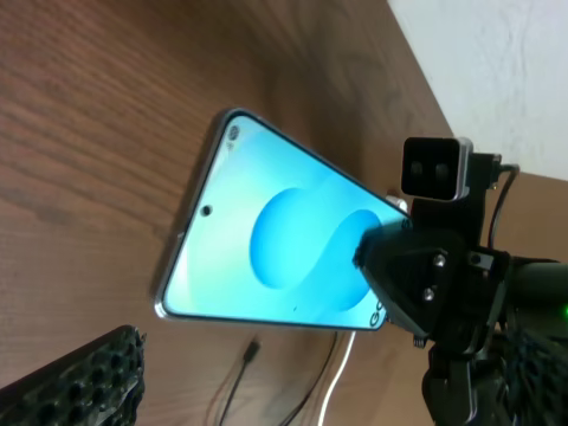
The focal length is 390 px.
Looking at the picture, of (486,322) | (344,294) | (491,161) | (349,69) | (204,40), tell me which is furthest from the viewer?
(349,69)

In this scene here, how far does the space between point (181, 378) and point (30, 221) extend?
0.216 metres

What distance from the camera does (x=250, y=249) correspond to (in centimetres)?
13.4

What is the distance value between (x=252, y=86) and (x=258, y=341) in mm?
295

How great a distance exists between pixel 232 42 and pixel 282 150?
22.1 centimetres

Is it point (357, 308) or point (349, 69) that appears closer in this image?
point (357, 308)

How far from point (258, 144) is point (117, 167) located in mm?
182

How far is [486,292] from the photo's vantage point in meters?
0.214

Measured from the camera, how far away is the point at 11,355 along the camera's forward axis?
25.9cm

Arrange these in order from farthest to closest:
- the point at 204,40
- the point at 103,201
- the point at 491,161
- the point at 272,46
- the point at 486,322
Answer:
the point at 272,46, the point at 204,40, the point at 103,201, the point at 491,161, the point at 486,322

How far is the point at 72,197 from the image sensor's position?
0.259 m

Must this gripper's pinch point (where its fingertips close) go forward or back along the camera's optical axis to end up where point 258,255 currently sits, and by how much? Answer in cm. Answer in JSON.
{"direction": "forward", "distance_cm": 4.2}

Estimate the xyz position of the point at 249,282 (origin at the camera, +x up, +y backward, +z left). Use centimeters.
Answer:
(-2.4, -13.6, 1.2)

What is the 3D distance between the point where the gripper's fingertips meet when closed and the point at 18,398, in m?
0.059

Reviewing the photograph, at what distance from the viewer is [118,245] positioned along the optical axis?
29.3cm

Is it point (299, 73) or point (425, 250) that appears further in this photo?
point (299, 73)

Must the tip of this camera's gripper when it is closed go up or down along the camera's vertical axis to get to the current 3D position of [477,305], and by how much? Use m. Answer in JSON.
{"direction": "down", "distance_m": 0.020}

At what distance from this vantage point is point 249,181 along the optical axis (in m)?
0.127

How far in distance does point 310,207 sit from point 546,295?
0.209 meters

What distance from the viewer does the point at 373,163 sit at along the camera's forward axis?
57.3 cm

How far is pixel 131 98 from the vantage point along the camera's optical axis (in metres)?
0.269

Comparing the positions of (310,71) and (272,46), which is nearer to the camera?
(272,46)

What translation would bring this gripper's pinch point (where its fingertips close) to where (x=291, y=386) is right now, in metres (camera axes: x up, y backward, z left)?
(-0.225, -0.479, -0.004)

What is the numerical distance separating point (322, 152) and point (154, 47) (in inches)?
9.28

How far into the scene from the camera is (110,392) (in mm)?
90

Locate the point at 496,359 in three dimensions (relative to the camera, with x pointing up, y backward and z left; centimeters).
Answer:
(-11.1, -27.6, -16.2)

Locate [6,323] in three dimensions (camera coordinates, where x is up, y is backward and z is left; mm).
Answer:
(-68, -251, 169)
